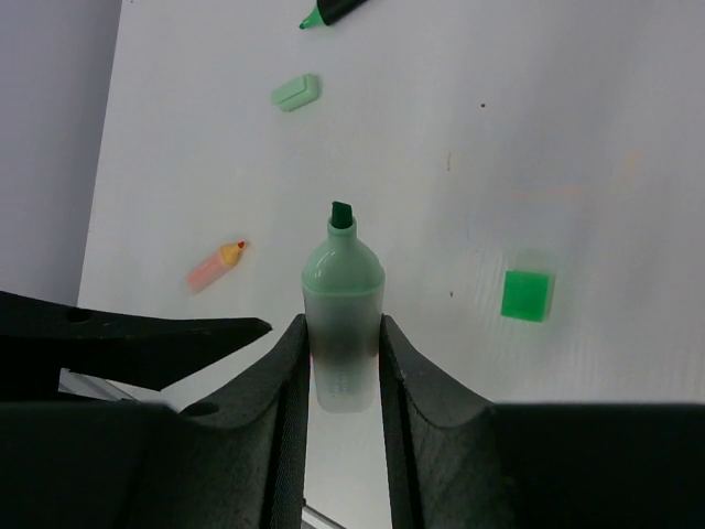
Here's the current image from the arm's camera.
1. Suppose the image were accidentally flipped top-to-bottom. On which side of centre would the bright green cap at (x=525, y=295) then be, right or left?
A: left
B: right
B
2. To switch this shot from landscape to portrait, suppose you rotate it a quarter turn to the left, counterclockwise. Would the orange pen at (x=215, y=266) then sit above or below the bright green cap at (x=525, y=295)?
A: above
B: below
B
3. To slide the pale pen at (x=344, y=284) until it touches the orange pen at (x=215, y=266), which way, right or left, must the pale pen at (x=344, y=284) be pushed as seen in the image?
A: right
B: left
B
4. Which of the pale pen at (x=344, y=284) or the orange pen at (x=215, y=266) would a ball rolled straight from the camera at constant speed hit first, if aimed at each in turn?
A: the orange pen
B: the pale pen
B
